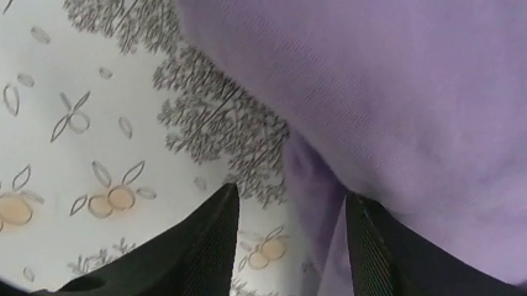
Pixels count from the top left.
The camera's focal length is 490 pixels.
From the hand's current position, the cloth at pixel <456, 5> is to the right.
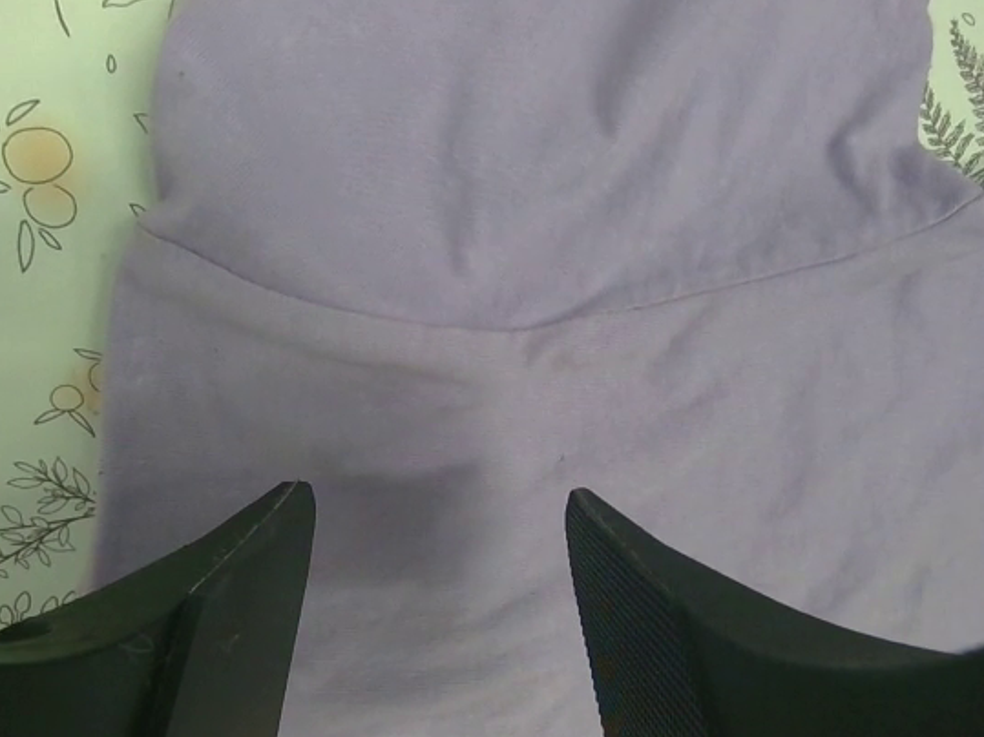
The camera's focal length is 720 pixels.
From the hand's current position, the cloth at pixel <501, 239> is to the right.
